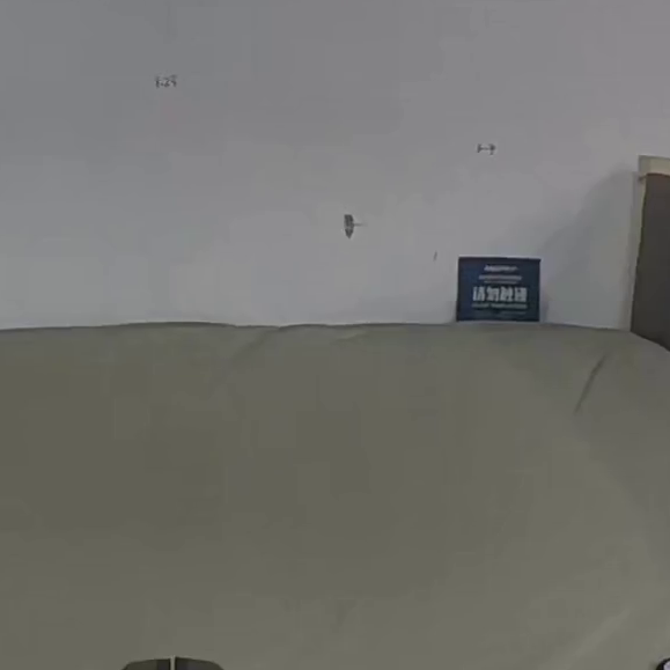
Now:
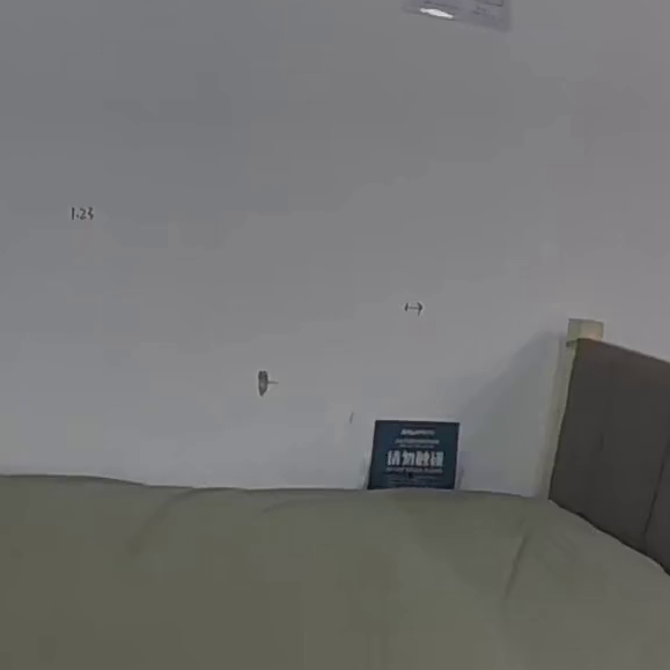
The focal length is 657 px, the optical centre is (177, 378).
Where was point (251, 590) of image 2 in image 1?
[339, 398]
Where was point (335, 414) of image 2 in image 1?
[418, 253]
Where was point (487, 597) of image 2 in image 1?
[560, 402]
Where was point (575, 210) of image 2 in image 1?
[635, 51]
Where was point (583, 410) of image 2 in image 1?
[655, 240]
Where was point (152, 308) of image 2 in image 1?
[237, 163]
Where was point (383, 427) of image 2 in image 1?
[467, 264]
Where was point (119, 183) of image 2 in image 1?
[195, 51]
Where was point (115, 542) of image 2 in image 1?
[215, 368]
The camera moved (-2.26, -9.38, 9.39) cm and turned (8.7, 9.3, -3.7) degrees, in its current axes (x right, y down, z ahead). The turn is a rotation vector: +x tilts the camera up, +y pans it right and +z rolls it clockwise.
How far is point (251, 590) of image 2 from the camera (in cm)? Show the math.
Same point in image 1: (339, 398)
Lens distortion: too large to triangulate
Depth by eye ≈ 79.0 cm
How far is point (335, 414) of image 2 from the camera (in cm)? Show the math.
Same point in image 1: (418, 253)
Lens distortion: too large to triangulate
Depth by eye ≈ 119.7 cm
